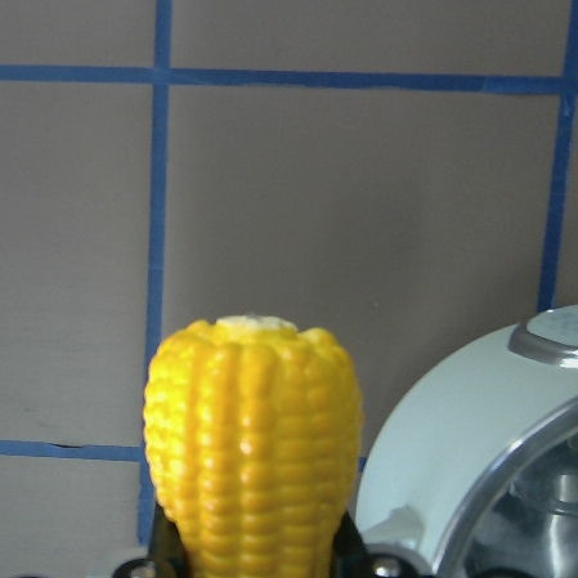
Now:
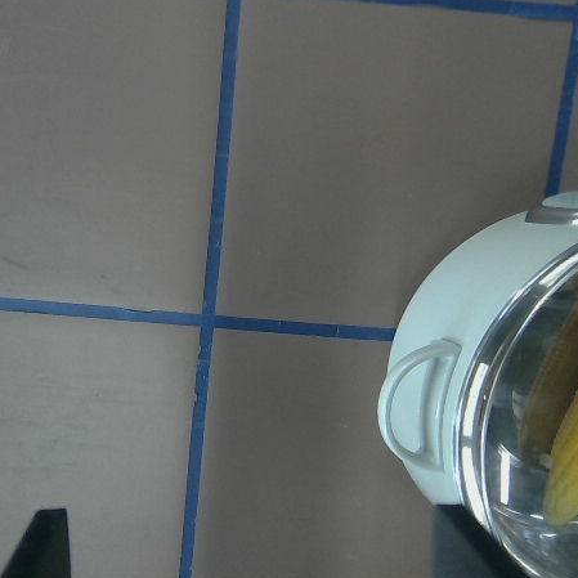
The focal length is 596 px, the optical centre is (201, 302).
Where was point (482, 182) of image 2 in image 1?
[461, 285]
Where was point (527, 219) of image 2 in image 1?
[510, 346]
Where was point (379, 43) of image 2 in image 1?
[328, 133]
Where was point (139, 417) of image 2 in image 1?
[76, 568]
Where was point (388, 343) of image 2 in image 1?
[362, 476]
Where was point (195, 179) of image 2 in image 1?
[125, 295]
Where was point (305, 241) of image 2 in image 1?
hidden
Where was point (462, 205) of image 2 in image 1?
[440, 313]
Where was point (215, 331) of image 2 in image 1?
hidden
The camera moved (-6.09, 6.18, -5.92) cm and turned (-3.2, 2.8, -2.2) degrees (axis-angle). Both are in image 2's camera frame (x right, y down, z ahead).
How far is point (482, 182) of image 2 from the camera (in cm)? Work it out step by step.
In image 1: (461, 285)
Lens distortion: small
Corrected for the turn = (461, 285) rotated by (3.2, -2.8, 2.2) degrees = (429, 262)
Shift in y = 262 − 182 = 80 px
Pixels from centre = 262 − 302 = -40 px
Depth = (focal length × move down − pixels from centre × move ahead) ÷ shift = (596 × 6.18 − (-40) × (-5.92)) ÷ 80 = (3683.28 − 236.8) ÷ 80 = 3446.48 ÷ 80 = 43.1 cm
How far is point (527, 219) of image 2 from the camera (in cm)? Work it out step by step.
In image 1: (510, 346)
Lens distortion: small
Corrected for the turn = (510, 346) rotated by (3.2, -2.8, 2.2) degrees = (472, 323)
Shift in y = 323 − 219 = 104 px
Pixels from centre = 323 − 302 = 21 px
Depth = (focal length × move down − pixels from centre × move ahead) ÷ shift = (596 × 6.18 − 21 × (-5.92)) ÷ 104 = (3683.28 − (-124.32)) ÷ 104 = 3807.6 ÷ 104 = 36.6 cm
